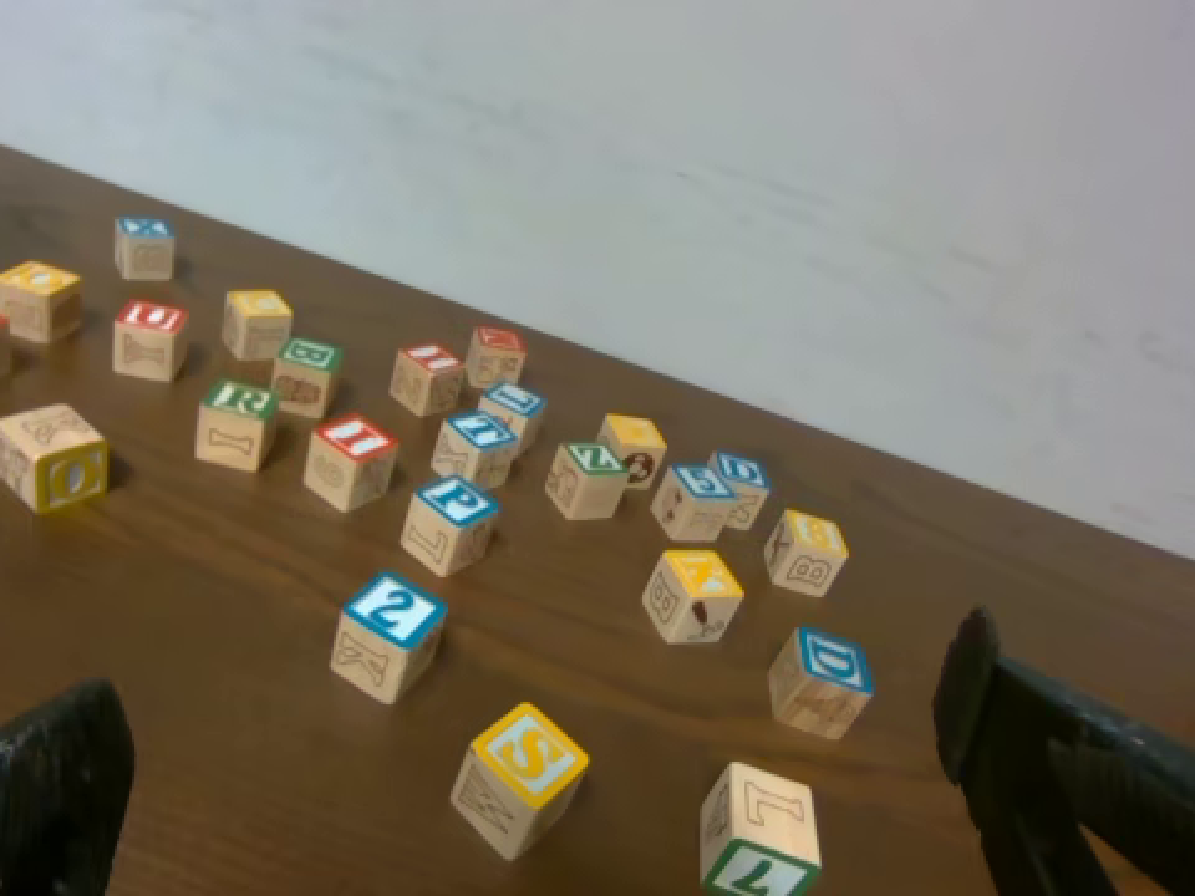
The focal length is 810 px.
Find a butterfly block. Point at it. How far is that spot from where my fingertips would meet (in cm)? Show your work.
Where the fingertips would meet: pixel (518, 740), depth ≈ 9.5 cm
Butterfly block: pixel (822, 688), depth ≈ 33.2 cm
Ahead = object depth − fingertip depth = 33.2 − 9.5 = 23.7 cm
Right of the fingertips ≈ 12.5 cm
Down from the fingertips ≈ 6.6 cm
Straight-line distance = √(ahead² + right² + down²) = √(23.7² + 12.5² + 6.6²) = 27.6 cm
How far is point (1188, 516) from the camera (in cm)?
59.4
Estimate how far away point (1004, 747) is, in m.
0.080
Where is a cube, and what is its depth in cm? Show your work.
Location: (48, 444)
Opposite edges: (40, 408), (64, 507)
Span in the image = √((64 − 40)² + (507 − 408)²) = 102 px
Real span ≈ 4.2 cm
Distance from the camera = focal length × real span ÷ span in the image = 810 × 4.2 ÷ 102 = 33.4 cm
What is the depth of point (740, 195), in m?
0.547
